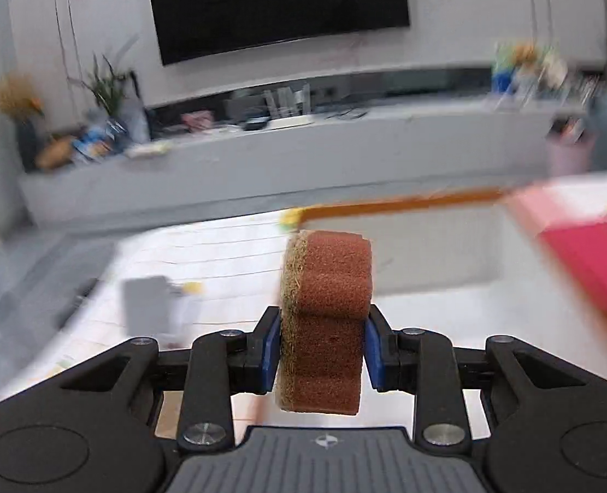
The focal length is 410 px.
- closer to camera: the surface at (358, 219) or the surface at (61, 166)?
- The surface at (358, 219)
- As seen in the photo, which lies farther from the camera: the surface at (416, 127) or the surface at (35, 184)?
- The surface at (35, 184)
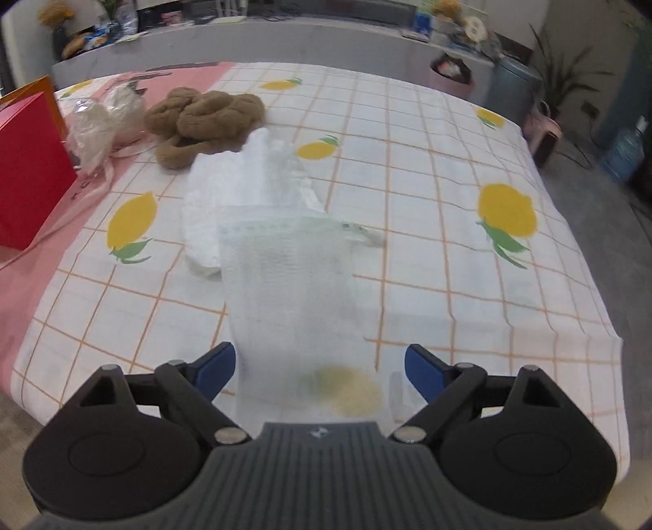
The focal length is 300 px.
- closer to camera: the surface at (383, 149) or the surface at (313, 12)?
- The surface at (383, 149)
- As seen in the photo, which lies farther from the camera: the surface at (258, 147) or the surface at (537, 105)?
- The surface at (537, 105)
